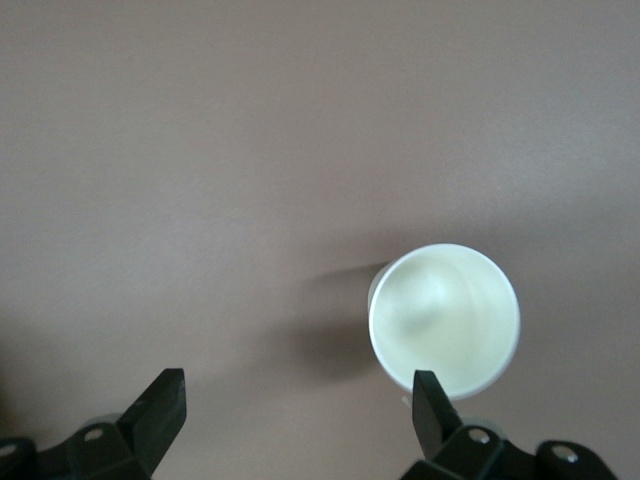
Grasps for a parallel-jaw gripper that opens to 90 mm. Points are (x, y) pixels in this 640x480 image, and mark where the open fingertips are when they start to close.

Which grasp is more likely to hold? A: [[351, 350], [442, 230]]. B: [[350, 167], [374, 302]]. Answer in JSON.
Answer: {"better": "A", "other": "finger_hits_object"}

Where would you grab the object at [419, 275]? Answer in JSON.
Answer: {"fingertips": [[409, 237], [419, 373]]}

